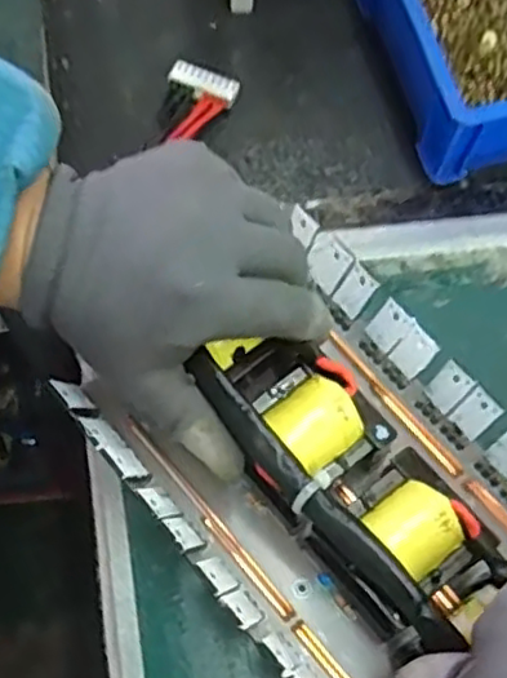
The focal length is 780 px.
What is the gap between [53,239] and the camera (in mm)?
310

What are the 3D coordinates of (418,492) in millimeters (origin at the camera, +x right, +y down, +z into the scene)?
(67, 62, 312)

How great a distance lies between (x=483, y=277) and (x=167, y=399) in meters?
0.189

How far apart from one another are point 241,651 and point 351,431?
4.19 inches

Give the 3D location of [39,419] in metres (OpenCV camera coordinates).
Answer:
(-0.234, 0.088, 0.849)

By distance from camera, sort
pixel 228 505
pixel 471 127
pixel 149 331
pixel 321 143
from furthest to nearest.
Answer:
pixel 321 143 → pixel 471 127 → pixel 228 505 → pixel 149 331

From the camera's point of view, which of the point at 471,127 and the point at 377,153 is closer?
the point at 471,127

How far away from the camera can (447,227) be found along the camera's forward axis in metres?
0.428

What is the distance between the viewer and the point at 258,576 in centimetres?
33.1

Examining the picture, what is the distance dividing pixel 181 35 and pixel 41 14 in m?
0.082

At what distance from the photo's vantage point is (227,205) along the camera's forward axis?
0.312 meters

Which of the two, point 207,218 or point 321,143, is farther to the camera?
point 321,143

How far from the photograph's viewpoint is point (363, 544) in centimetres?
28.7

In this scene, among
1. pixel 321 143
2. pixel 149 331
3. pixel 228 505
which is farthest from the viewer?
pixel 321 143

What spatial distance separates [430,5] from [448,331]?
19.0cm

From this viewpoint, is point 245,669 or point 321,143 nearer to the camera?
point 245,669

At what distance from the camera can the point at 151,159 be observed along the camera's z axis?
1.055 ft

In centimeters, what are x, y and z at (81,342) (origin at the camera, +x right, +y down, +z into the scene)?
(-6.8, 0.2, 31.4)

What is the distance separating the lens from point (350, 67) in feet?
1.555

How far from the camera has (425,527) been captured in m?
0.299

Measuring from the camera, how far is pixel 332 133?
17.86 inches

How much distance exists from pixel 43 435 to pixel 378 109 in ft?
1.751

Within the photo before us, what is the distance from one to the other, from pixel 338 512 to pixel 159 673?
0.108m
